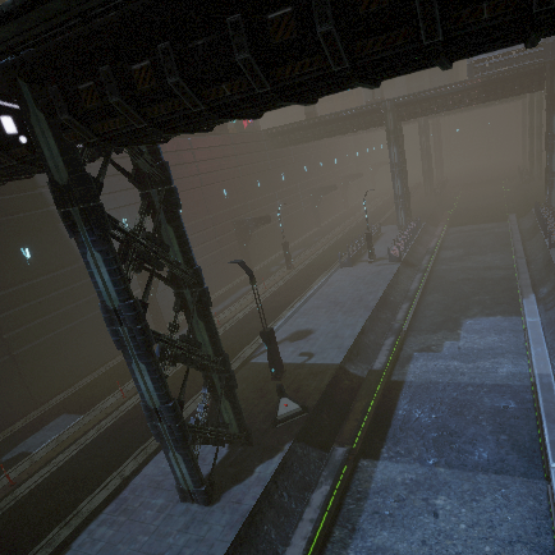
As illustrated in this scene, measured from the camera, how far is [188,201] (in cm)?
3306

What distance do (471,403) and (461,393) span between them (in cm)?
78

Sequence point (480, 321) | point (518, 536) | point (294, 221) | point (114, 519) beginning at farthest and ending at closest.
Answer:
point (294, 221) > point (480, 321) > point (114, 519) > point (518, 536)

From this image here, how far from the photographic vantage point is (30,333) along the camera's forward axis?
2158 centimetres

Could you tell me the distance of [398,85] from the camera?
58.6 meters

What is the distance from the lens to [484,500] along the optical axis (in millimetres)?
10852

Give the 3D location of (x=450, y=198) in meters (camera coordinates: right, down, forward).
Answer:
(25.23, -11.19, 58.13)

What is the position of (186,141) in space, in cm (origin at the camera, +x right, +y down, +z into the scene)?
(-673, -1016, 3313)

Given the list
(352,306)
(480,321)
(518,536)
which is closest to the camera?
(518,536)

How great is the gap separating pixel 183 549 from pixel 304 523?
335 cm

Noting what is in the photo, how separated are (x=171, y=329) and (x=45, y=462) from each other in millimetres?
9174

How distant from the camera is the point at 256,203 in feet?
135

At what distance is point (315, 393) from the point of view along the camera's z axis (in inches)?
652

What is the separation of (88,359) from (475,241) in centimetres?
3202

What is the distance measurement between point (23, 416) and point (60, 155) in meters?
16.9

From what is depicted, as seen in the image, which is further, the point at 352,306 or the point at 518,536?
the point at 352,306

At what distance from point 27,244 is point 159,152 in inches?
555

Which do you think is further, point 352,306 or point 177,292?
point 352,306

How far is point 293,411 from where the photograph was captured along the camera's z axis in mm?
15262

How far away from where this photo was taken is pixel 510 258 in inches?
1159

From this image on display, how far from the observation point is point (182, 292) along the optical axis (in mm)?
12993

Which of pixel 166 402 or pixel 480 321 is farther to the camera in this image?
pixel 480 321

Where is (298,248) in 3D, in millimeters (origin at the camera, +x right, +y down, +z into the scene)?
(2455, -2884, 44043)
